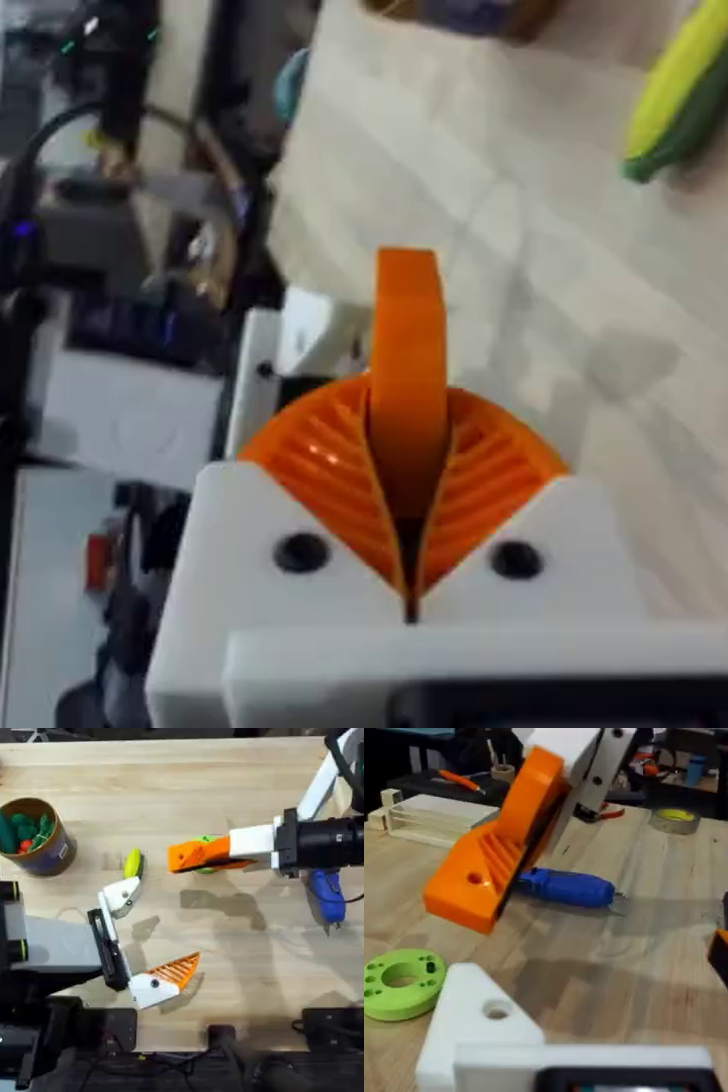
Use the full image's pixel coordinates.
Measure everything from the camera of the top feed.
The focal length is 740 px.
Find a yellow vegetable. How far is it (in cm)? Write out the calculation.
Pixel: (690, 76)
Opposite edges: (651, 67), (725, 111)
Size in the image = √((725 - 651)² + (111 - 67)²) = 86 px
True size ≈ 3.9 cm
Depth = focal length · true size / size in the image = 740 · 3.9 / 86 = 33.6 cm
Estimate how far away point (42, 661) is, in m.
2.095
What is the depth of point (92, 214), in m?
3.113
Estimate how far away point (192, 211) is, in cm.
157.2
